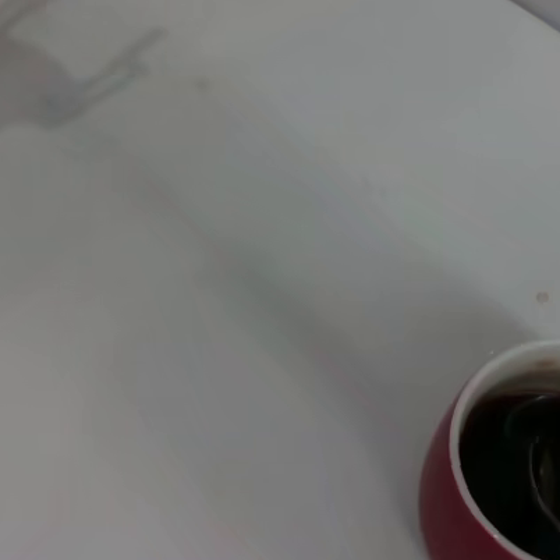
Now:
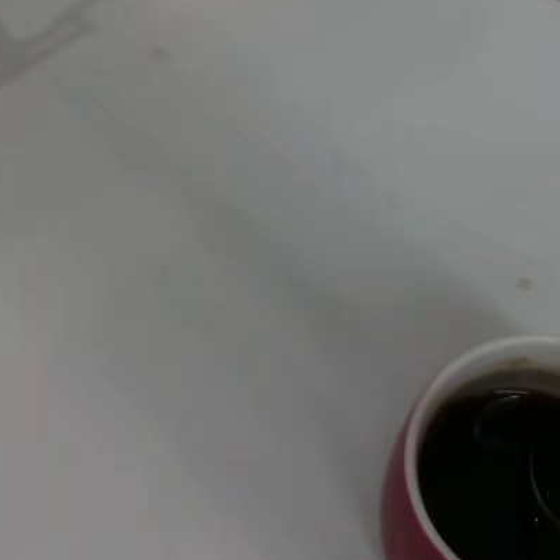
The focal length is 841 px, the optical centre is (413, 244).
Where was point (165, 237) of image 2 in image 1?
[217, 258]
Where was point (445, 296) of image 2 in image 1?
[472, 311]
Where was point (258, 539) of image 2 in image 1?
[309, 529]
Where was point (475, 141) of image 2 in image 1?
[497, 171]
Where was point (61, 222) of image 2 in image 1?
[123, 244]
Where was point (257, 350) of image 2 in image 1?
[303, 359]
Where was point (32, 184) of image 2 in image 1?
[96, 211]
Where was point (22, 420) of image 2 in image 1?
[94, 422]
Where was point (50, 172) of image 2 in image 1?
[112, 199]
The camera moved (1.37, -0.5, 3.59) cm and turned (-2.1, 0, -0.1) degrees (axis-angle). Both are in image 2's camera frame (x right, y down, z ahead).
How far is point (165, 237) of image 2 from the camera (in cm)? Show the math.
Match in image 1: (217, 258)
Lens distortion: small
Corrected for the turn = (217, 258) rotated by (2.1, 0, 0.1) degrees = (217, 227)
Parallax in x = 217 - 165 = 52 px
Pixels from centre = 217 - 413 = -196 px
Depth = (focal length × move right - pixels from centre × move ahead) / parallax = (841 × 1.37 - (-196) × 3.59) / 52 = (1152.17 - (-703.64)) / 52 = 1855.81 / 52 = 35.7 cm
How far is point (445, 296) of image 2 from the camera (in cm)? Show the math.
Match in image 1: (472, 311)
Lens distortion: small
Corrected for the turn = (472, 311) rotated by (2.1, 0, 0.1) degrees = (472, 280)
Parallax in x = 472 - 445 = 27 px
Pixels from centre = 472 - 413 = 59 px
Depth = (focal length × move right - pixels from centre × move ahead) / parallax = (841 × 1.37 - 59 × 3.59) / 27 = (1152.17 - 211.81) / 27 = 940.36 / 27 = 34.8 cm
